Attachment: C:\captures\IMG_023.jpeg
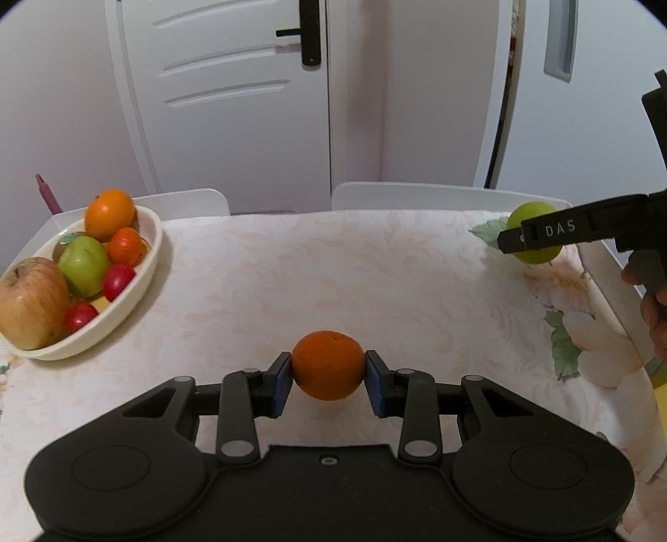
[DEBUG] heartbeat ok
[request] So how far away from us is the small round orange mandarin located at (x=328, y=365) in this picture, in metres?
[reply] 0.130m
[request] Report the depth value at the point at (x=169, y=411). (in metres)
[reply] 0.073m
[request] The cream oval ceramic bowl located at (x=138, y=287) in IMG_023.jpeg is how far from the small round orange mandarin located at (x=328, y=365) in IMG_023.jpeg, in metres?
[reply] 0.162m
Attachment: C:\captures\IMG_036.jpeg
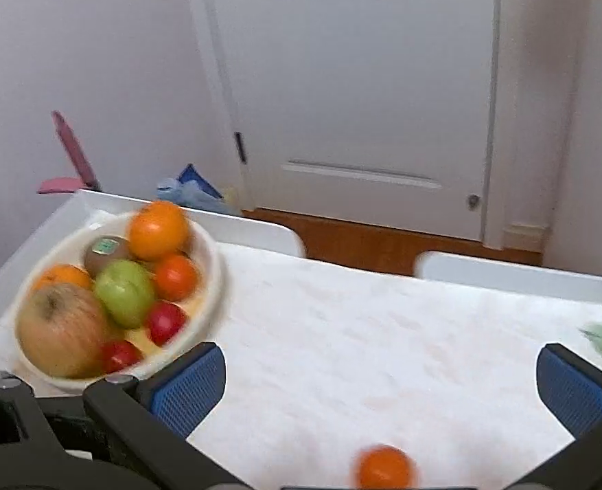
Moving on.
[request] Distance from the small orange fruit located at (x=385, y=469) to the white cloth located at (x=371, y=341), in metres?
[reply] 0.118m
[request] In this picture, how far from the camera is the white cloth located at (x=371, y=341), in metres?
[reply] 0.373m
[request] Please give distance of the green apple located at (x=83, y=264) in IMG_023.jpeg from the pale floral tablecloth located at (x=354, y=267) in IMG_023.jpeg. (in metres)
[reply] 0.226m
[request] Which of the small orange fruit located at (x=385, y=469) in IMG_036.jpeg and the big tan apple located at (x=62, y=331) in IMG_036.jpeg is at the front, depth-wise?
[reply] the small orange fruit
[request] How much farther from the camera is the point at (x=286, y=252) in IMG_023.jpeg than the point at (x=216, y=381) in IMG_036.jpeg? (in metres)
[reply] 0.135m
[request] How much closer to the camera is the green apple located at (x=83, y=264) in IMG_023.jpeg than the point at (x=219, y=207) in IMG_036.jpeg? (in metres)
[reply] 0.960m
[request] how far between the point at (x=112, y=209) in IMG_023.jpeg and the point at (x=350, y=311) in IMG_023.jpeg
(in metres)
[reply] 0.234m
